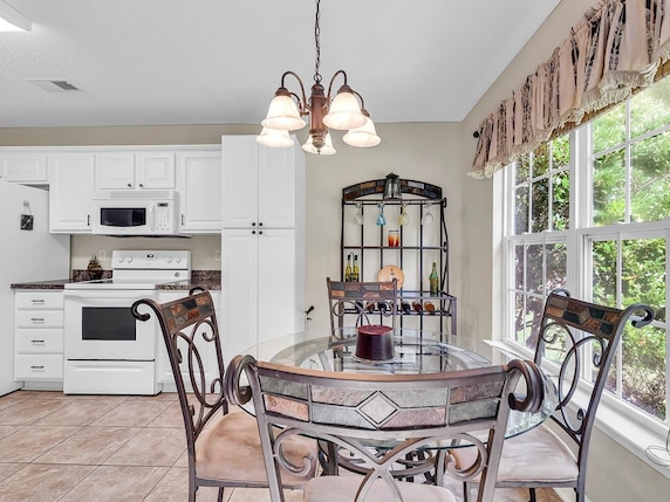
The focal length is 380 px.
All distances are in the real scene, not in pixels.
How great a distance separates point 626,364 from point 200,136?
3.82m

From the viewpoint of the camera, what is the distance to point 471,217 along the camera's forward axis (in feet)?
11.2

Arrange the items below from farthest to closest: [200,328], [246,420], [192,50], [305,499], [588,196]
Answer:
[200,328], [192,50], [588,196], [246,420], [305,499]

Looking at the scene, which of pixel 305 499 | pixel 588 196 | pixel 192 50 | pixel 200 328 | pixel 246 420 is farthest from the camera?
pixel 200 328

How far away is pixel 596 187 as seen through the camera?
1.91 meters

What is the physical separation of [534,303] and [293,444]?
186 centimetres

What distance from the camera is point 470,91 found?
306 cm

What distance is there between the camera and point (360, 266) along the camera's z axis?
3759mm

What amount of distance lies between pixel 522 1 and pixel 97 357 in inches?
155

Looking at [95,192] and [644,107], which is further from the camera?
[95,192]

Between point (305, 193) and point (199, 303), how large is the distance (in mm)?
2228

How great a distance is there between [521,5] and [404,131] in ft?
5.78

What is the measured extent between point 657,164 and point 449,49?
1.42 meters

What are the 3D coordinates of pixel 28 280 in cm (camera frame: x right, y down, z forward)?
(-279, 27, 343)

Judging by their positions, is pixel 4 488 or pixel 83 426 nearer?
pixel 4 488

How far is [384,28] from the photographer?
2.21m

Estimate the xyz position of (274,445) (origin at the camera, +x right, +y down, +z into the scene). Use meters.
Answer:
(-0.13, 0.43, 0.84)

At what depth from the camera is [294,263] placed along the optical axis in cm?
325

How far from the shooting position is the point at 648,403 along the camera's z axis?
155cm

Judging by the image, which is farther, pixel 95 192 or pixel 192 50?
pixel 95 192

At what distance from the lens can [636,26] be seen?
1288 mm

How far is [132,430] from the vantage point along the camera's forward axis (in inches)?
104

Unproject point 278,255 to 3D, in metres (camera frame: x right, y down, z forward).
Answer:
(-0.49, 0.04, 3.25)
